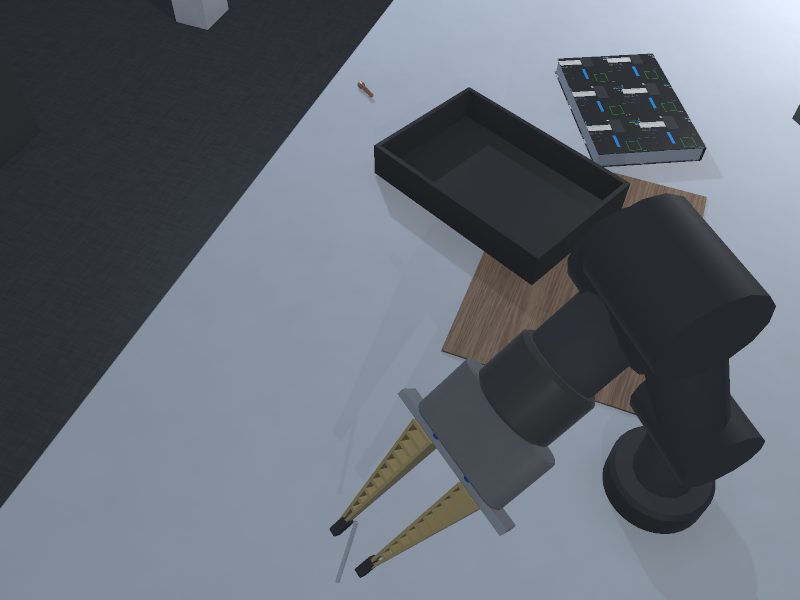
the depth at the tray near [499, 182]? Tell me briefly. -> The depth is 92.2 cm.
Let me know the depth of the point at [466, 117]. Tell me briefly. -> Looks like 99.9 cm.
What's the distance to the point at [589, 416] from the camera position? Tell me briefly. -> Roughly 72.7 cm from the viewpoint.
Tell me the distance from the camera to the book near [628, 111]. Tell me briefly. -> The book near [628, 111] sits about 98.8 cm away.
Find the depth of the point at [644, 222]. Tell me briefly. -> The camera is 39.7 cm from the point at [644, 222].
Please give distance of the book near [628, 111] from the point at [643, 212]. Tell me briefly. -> The distance is about 64.4 cm.
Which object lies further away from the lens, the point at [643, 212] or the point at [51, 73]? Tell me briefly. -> The more distant is the point at [51, 73].
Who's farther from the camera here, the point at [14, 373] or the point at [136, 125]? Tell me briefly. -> That's the point at [136, 125].
